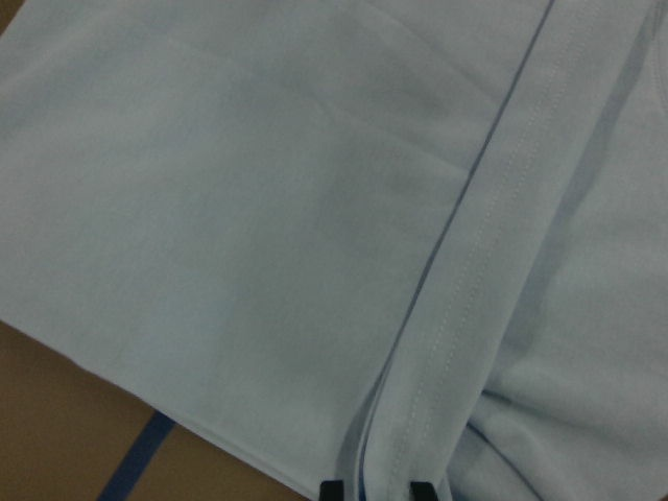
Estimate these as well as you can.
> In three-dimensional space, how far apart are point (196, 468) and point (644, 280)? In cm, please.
19.4
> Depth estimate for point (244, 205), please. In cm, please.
21.1
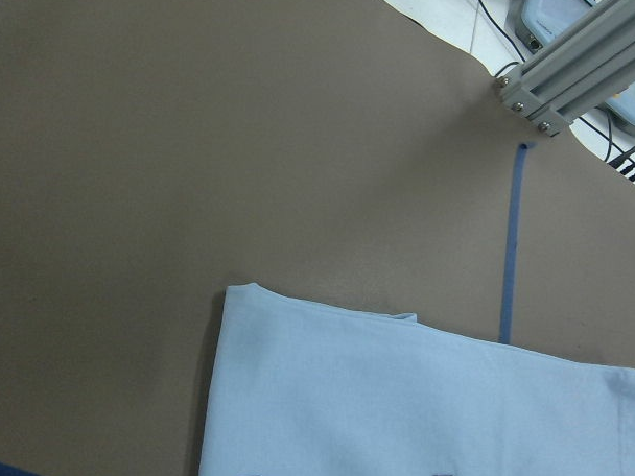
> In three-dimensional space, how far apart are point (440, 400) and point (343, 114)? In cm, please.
19.7
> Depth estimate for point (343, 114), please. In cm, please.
33.8
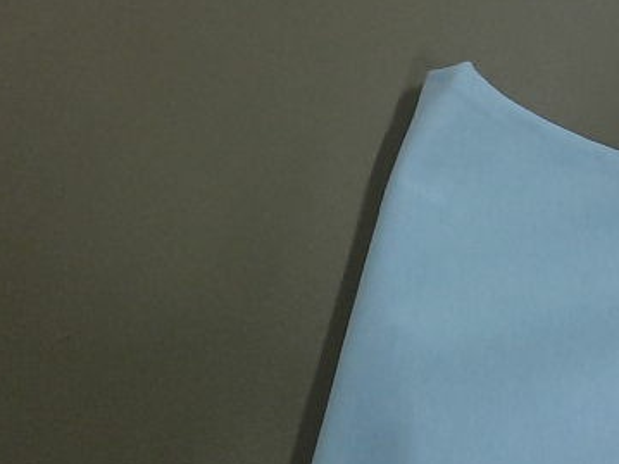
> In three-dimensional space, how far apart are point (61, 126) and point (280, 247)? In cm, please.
6.5
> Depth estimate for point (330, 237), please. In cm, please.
22.9
